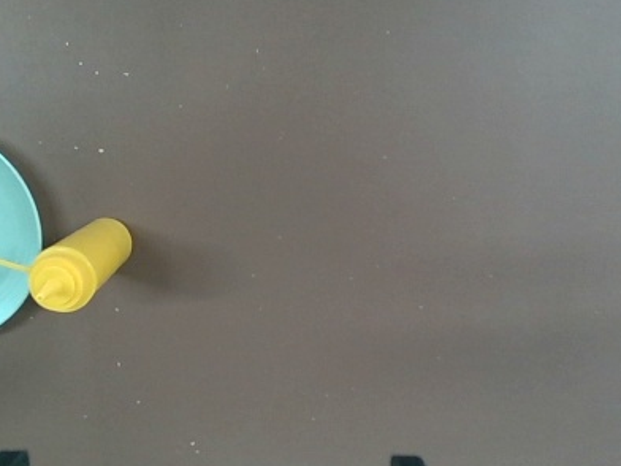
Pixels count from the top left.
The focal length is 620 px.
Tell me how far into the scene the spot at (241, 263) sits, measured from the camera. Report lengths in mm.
563 millimeters

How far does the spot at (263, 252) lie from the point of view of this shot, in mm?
563 millimeters

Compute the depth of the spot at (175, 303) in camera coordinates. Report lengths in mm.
565 millimeters

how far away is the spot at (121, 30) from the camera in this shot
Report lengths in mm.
521 millimeters

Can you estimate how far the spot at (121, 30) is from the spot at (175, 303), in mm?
248 millimeters

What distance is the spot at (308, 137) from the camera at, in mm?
548 millimeters

